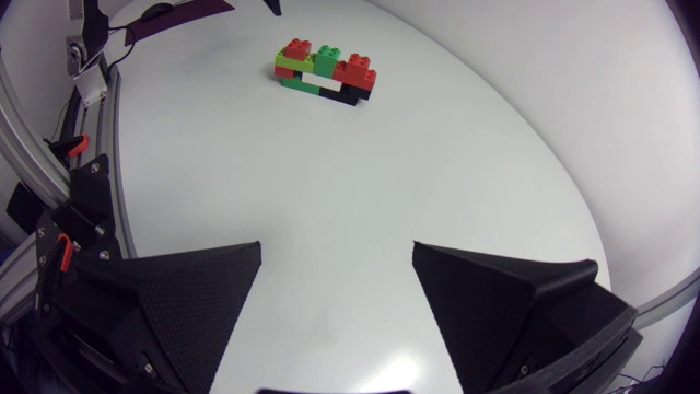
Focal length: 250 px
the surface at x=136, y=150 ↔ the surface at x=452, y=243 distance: 45.2 centimetres
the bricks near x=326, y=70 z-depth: 34.5 centimetres
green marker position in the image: Not found
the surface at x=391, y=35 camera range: 61.4 centimetres
